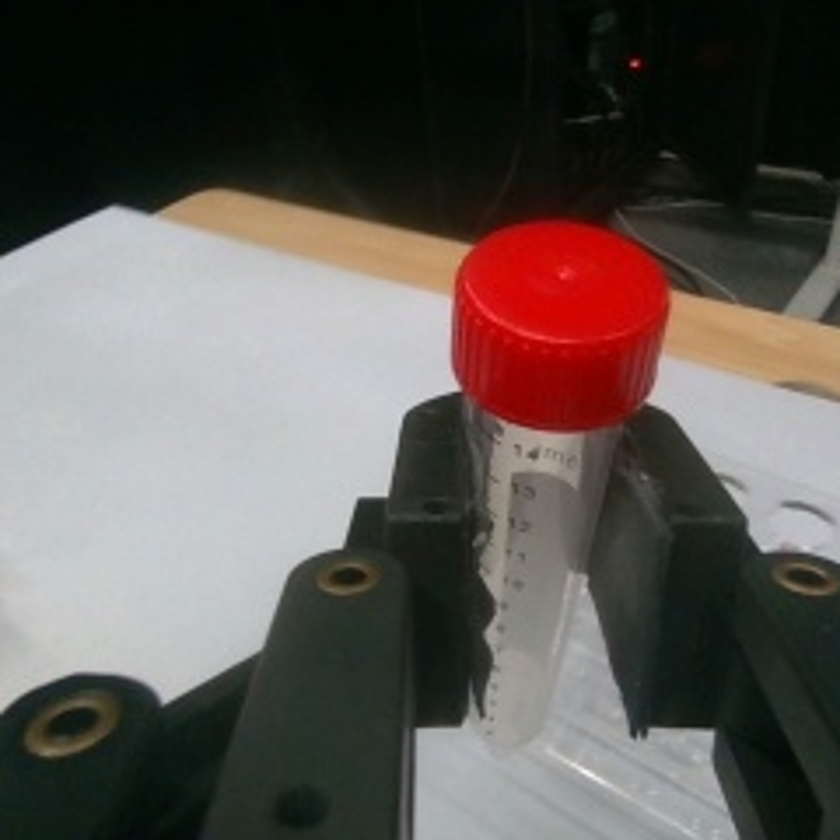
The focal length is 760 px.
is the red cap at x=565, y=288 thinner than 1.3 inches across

Yes

